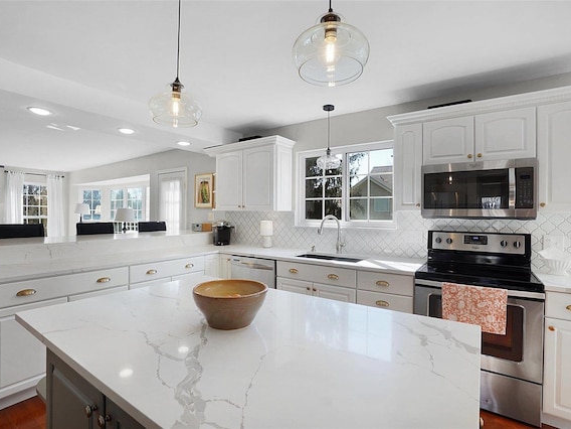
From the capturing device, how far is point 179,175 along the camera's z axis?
5190 mm

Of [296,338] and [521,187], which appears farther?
[521,187]

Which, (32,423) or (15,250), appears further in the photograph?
(15,250)

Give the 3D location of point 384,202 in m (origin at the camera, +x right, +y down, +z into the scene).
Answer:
(1.02, -0.12, 3.19)

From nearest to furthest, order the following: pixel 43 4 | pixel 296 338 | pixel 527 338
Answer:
pixel 296 338, pixel 43 4, pixel 527 338

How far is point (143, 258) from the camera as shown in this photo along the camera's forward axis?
303 centimetres

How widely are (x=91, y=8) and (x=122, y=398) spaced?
6.22 feet

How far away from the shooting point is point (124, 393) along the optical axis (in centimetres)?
76

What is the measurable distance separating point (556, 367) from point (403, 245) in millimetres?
1367

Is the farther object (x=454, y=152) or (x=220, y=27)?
(x=454, y=152)

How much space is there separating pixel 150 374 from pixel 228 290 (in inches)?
20.8

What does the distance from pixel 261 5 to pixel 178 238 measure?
2.90 meters

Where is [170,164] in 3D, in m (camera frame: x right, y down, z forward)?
(-1.94, -0.84, 5.32)

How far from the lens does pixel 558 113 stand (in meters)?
2.10

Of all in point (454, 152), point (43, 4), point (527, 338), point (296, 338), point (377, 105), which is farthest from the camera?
point (377, 105)

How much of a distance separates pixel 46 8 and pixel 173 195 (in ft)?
12.5

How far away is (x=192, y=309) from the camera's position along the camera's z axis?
1380 millimetres

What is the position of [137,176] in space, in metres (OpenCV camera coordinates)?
(-2.90, -0.74, 6.17)

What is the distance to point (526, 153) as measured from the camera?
220cm

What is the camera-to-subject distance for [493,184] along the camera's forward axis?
229 cm

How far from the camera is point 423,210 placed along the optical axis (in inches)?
101

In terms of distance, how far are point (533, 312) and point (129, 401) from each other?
7.43ft

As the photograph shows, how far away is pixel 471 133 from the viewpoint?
7.84ft
